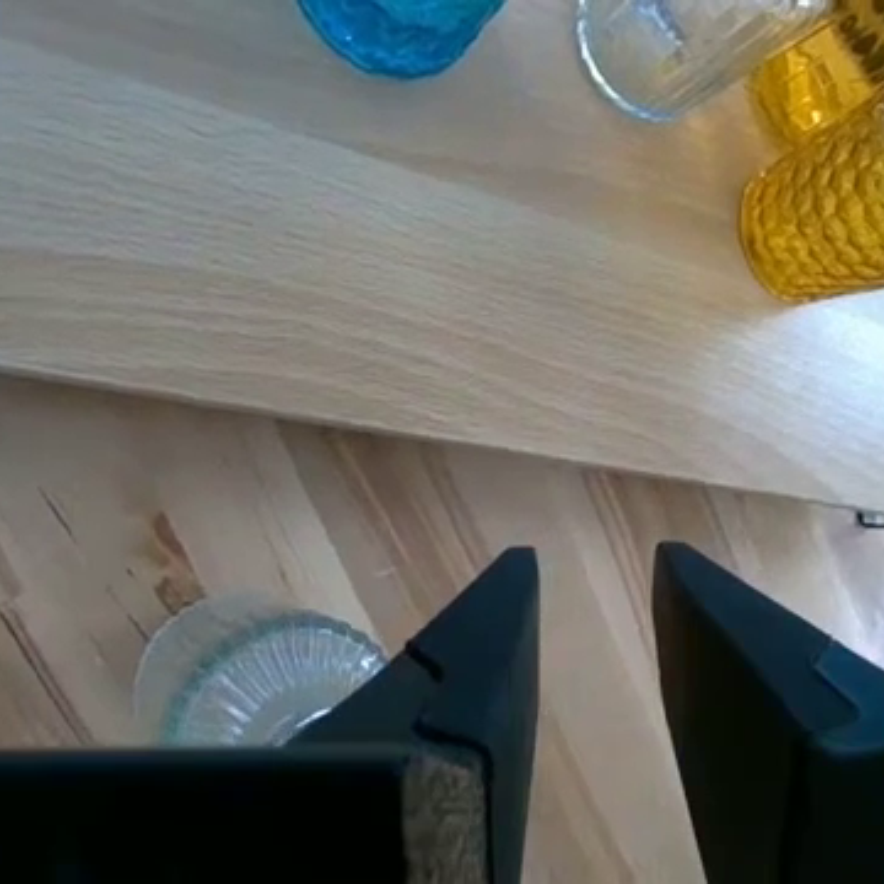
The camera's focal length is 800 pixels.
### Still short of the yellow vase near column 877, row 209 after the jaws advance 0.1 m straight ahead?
Yes.

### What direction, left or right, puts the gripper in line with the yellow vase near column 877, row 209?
Right.

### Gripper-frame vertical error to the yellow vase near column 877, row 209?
0.035 m up.

